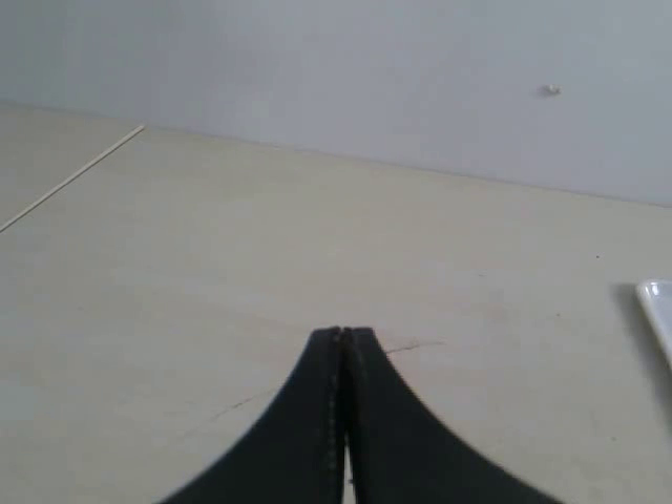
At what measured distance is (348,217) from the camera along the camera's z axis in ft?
1.830

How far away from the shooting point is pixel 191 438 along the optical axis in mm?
313

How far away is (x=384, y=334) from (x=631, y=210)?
41.5 cm

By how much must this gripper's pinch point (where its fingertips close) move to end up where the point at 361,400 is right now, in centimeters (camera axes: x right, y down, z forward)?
(0.3, -0.4, -3.5)

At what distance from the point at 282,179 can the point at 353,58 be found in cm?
16.8

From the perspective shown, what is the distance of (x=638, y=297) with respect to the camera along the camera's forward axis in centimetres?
47.6

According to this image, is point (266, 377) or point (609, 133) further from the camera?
point (609, 133)

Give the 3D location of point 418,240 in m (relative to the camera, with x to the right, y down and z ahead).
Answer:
(0.087, 0.013, 0.532)

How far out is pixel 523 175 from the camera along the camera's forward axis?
677 mm

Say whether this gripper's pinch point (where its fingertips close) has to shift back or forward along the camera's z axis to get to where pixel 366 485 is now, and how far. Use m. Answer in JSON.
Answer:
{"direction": "back", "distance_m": 0.058}

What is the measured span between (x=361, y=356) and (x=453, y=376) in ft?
0.980

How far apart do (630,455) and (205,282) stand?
33.2cm

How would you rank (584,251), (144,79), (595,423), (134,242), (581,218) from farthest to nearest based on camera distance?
1. (144,79)
2. (581,218)
3. (584,251)
4. (134,242)
5. (595,423)

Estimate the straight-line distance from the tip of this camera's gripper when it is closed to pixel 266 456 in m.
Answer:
0.051

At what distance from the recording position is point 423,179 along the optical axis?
664mm

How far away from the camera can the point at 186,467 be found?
296 millimetres

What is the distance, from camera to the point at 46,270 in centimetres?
43.4

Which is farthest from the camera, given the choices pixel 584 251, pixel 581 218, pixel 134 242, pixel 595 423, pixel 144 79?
pixel 144 79

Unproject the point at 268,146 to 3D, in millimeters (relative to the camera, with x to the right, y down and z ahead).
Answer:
(-90, -111, 704)

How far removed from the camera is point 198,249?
0.481 metres

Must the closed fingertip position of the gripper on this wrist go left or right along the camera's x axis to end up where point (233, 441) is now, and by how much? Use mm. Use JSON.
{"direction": "left", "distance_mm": 62}

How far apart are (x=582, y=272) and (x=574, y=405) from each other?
185 millimetres

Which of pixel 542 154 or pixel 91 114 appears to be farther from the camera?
pixel 91 114

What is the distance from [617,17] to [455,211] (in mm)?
269

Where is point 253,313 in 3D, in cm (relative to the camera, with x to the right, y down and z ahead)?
(-6.5, 6.8, 41.2)

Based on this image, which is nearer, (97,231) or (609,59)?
(97,231)

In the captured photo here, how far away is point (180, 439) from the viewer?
0.312 metres
